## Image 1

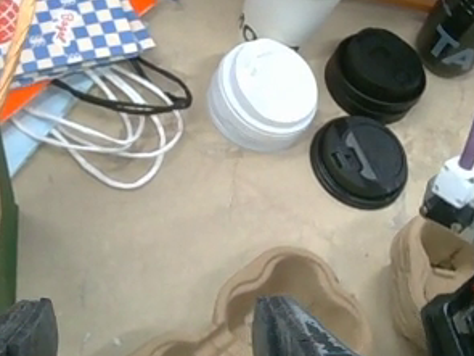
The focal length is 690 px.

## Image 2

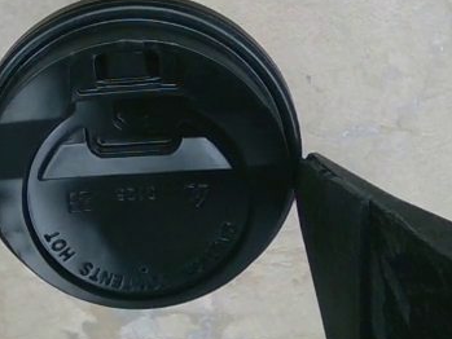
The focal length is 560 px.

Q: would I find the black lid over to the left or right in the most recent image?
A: left
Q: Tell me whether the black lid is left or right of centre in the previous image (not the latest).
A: right
